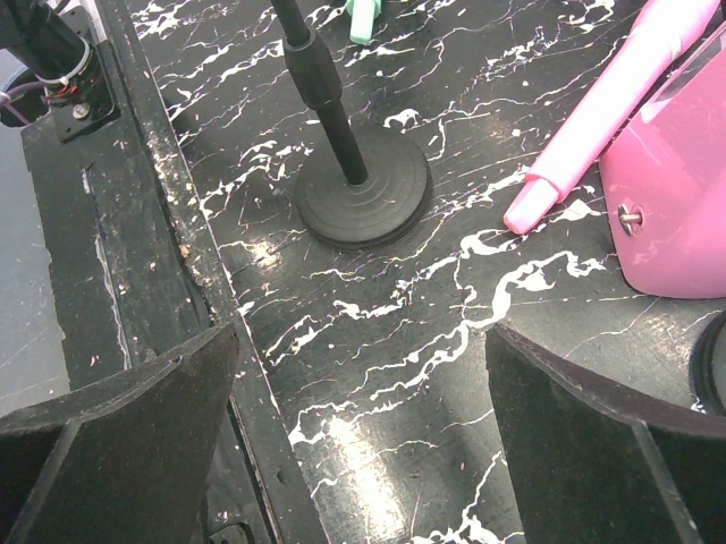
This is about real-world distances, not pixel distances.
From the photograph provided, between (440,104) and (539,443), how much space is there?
12.85 inches

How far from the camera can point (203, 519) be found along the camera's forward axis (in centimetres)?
29.6

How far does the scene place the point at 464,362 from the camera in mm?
296

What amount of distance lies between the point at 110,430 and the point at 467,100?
0.363m

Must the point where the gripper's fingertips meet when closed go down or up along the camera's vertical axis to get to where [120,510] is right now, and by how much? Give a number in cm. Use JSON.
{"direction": "down", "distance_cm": 2.3}

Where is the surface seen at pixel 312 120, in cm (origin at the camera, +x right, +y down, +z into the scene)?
(-4.6, -13.9, 39.6)

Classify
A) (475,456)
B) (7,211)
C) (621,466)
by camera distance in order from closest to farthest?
(621,466)
(475,456)
(7,211)

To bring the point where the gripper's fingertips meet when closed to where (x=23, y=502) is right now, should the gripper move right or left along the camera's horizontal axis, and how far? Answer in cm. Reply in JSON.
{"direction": "left", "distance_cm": 4.4}

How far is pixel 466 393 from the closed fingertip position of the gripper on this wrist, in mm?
166

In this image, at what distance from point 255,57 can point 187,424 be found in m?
0.423

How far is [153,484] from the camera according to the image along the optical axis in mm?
92

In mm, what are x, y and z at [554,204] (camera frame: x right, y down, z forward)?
(130, -49, 303)

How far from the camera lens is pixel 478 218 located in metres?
0.329

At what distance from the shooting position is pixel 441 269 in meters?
0.322

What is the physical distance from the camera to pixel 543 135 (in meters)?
0.341

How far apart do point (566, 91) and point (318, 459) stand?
335mm

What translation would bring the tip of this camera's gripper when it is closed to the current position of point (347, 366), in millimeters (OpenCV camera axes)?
(-10, 43, 163)

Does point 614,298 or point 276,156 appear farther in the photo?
point 276,156

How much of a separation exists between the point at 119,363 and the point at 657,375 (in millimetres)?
384

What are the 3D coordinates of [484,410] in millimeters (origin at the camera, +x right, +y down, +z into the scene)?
(77, 86, 283)

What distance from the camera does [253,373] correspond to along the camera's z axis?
330 millimetres

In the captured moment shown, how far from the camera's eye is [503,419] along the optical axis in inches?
5.08

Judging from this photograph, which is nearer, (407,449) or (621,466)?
(621,466)

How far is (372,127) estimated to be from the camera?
362mm

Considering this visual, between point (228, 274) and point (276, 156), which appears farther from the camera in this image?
point (276, 156)

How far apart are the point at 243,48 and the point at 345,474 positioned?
411 millimetres

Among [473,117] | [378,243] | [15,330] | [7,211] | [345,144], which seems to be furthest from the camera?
[7,211]
